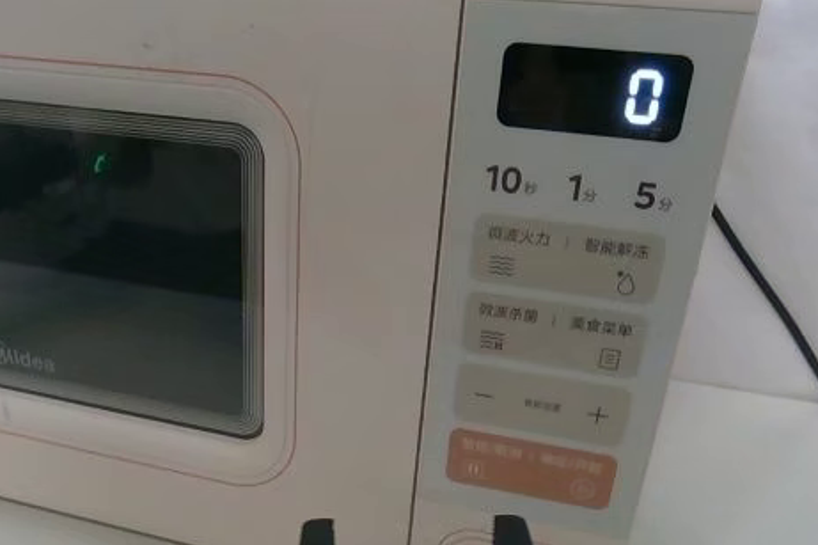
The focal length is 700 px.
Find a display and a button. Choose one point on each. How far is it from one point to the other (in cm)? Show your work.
Display: pixel (561, 89), depth ~ 20.6 cm
Button: pixel (545, 254), depth ~ 22.4 cm
Gap across the image ~ 4.7 cm
Depth gap = 22.4 - 20.6 = 1.8 cm
Total distance = sqrt(gap across the image**2 + depth gap**2) = sqrt(4.7**2 + 1.8**2) = 5.0 cm
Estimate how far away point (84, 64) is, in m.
0.243
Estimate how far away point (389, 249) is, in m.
0.237
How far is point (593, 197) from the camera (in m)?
0.214
